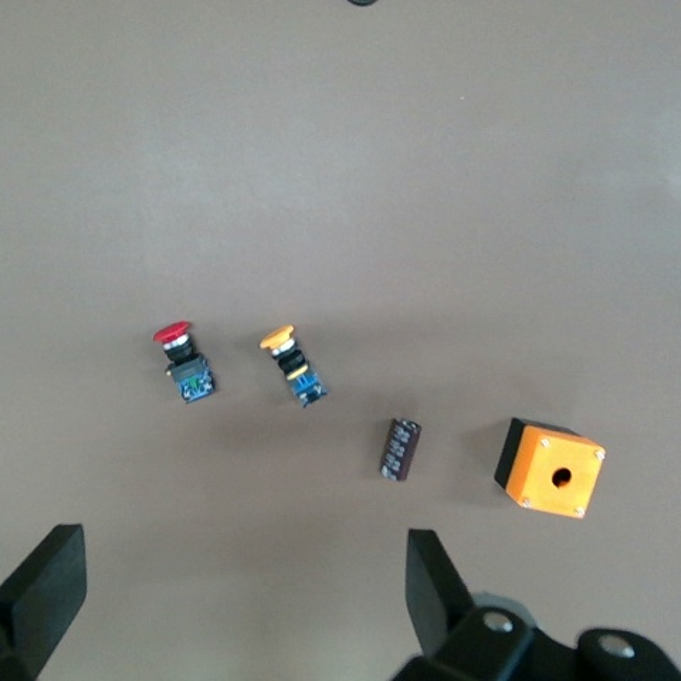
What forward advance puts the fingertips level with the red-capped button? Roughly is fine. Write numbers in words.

three hundred ninety-one millimetres

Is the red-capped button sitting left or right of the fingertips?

left

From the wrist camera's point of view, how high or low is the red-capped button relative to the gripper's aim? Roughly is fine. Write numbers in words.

up: twenty-three millimetres

